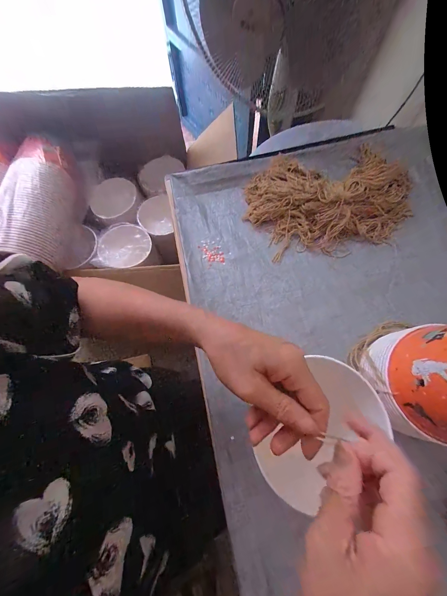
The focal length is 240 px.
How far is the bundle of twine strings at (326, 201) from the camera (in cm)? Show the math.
Endpoints: (244, 215), (410, 192)
Real size ≈ 35.9 cm
Size in pixels = √((410 − 244)² + (215 − 192)²) = 168 px
Depth = focal length × real size ÷ size in pixels = 240 × 35.9 ÷ 168 = 51.3 cm
